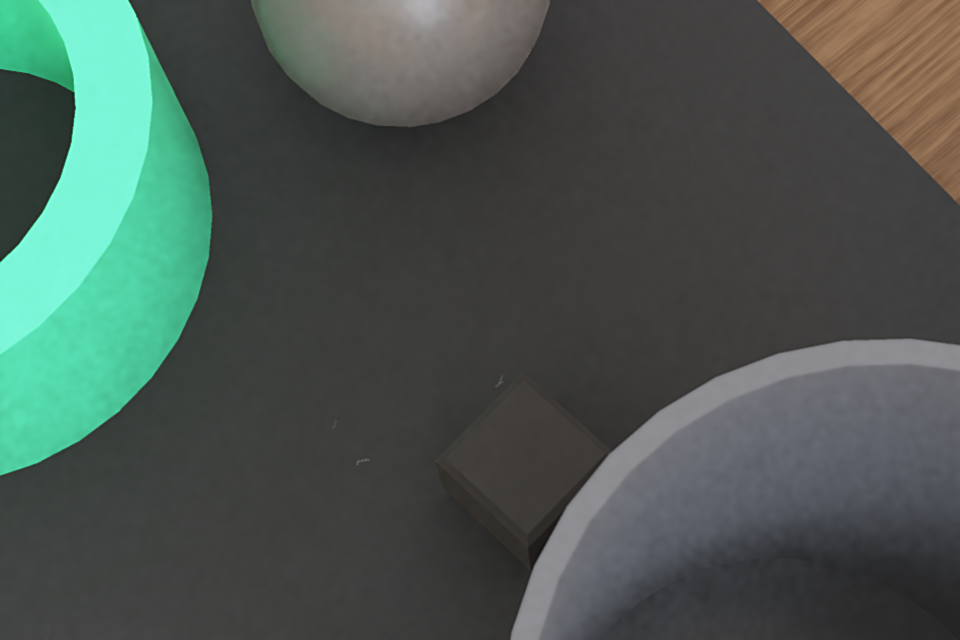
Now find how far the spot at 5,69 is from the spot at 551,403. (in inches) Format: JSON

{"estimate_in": 5.5}

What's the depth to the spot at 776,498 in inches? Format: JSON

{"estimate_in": 9.4}

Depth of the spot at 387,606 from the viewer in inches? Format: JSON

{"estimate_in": 11.3}

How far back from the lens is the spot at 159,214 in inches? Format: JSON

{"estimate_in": 11.0}

